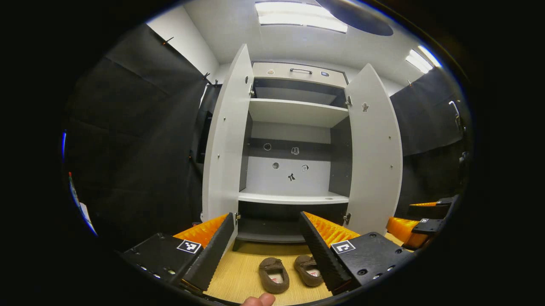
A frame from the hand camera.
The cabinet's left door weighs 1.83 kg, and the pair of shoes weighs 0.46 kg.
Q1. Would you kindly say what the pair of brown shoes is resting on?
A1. The brown shoes are resting on the pale wood floor.

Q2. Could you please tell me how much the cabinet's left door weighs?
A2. The cabinet's left door weighs 1.83 kg.

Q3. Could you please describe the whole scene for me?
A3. A fisheye view shows a tall cabinet with its two pale doors open, revealing shelves inside. A pair of brown shoes sits on the floor in front of it, with orange and black gripper fingers on either side. Dark coverings hang to the left and right, and there are bright lights on the ceiling.

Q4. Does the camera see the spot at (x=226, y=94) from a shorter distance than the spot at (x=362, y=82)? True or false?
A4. True.

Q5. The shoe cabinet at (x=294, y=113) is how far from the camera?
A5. Somewhere near 61.1 cm.

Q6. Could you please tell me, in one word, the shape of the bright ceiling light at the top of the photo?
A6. Rectangular

